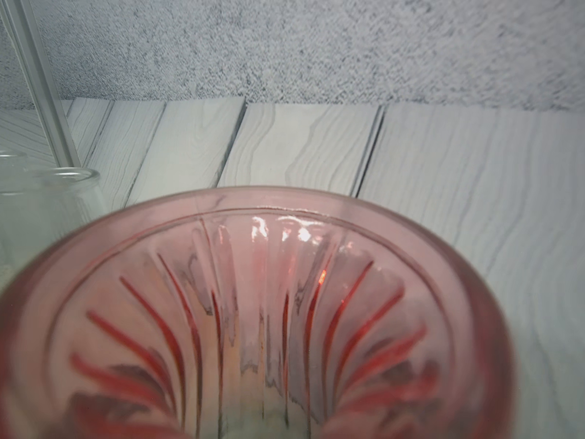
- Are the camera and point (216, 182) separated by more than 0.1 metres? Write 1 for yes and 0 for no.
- 1
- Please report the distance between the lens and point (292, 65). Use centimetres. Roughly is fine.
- 22 centimetres.
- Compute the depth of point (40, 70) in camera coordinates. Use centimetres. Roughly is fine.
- 38 centimetres.
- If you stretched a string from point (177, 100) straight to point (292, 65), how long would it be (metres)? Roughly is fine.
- 0.16 metres.
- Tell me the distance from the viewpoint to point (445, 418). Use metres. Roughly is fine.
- 0.07 metres.
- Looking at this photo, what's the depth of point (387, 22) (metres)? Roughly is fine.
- 0.18 metres.
